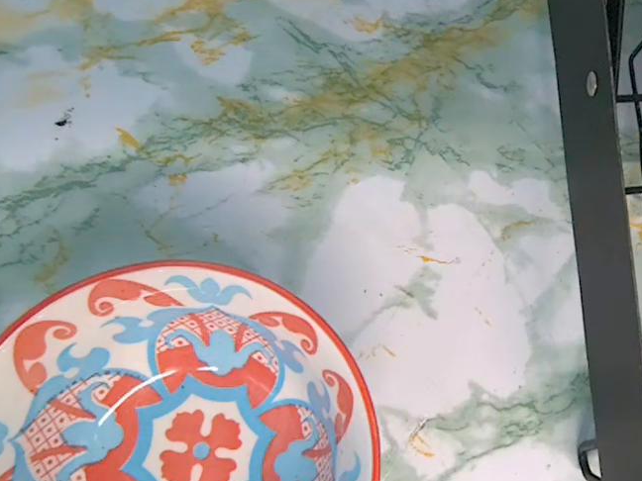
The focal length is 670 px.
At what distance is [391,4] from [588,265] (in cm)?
13.6

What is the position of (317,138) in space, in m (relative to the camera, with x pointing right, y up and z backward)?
(0.002, 0.039, -0.288)

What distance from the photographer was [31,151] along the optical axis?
28.7cm

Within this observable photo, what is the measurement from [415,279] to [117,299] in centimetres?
11.3

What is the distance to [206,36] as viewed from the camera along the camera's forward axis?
292mm

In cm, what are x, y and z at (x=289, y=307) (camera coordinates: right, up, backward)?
(-0.7, -2.0, -22.5)

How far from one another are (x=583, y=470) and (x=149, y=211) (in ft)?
0.67

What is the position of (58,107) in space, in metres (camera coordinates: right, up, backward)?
(-0.092, 0.046, -0.288)

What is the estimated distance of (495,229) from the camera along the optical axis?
28.4cm

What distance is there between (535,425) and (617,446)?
0.05 metres

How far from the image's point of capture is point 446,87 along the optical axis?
0.29 meters

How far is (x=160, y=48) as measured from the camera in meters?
0.29

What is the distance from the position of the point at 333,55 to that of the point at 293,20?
0.067 ft

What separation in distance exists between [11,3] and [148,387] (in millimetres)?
143

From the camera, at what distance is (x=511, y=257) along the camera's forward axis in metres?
0.28

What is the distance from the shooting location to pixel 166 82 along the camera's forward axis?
0.29m

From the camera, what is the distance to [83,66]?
29.0cm

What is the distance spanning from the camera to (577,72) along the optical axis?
24.4 centimetres
